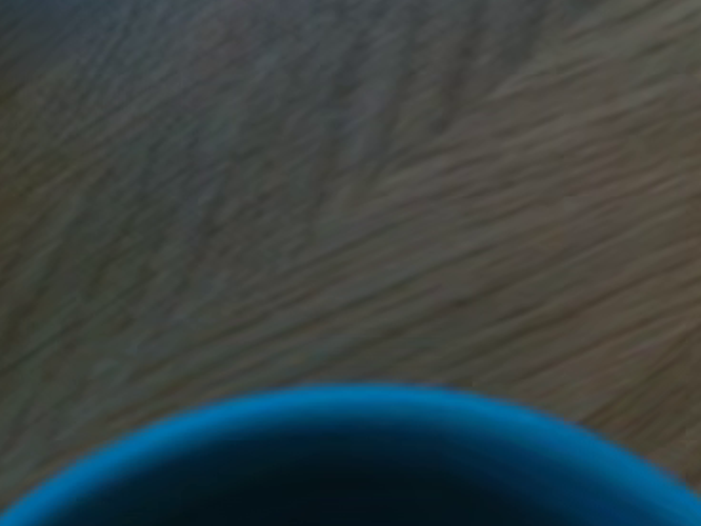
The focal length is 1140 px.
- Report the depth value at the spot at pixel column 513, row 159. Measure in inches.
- About 7.7 in
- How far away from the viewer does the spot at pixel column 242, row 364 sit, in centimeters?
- About 19.3 cm
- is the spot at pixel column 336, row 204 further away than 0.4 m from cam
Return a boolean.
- False
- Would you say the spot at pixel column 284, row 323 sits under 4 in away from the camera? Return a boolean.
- False
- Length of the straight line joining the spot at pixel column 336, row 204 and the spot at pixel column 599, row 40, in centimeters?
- About 5.3 cm
